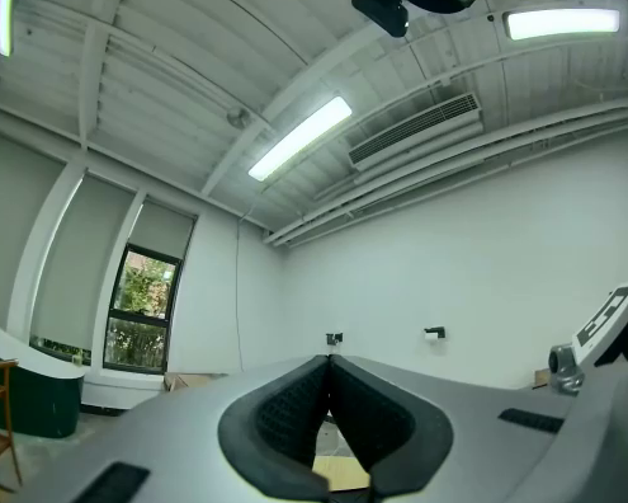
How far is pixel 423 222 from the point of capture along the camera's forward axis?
7.160ft

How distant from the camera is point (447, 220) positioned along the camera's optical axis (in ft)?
6.46

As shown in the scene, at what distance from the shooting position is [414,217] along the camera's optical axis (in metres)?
2.29

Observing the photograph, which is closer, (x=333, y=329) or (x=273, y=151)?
(x=273, y=151)

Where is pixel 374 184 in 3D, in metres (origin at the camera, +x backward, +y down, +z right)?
(-2.205, -0.822, 0.731)

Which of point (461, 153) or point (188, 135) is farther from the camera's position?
point (188, 135)

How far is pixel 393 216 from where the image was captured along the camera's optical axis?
2.52 m

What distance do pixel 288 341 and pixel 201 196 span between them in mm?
2728

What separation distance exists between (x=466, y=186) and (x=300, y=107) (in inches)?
83.37

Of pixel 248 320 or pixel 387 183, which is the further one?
pixel 248 320

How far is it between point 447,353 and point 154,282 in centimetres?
375.5

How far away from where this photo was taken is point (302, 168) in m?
2.42

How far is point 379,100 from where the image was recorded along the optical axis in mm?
1567

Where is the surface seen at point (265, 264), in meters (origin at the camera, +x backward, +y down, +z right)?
(-3.528, 0.244, -0.901)

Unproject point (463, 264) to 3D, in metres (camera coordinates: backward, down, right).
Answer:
(-1.693, 0.125, 1.589)

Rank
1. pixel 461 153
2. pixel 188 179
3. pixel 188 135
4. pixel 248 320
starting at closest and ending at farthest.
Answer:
pixel 461 153 → pixel 188 135 → pixel 188 179 → pixel 248 320

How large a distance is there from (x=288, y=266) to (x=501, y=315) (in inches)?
132.19

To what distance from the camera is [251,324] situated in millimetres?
3001

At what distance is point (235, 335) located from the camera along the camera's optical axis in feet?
9.03

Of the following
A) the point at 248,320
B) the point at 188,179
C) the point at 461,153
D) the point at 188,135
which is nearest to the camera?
the point at 461,153

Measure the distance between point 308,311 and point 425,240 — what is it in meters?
2.03

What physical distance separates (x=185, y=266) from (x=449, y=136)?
3.65 metres

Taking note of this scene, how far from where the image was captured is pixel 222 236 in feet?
10.11
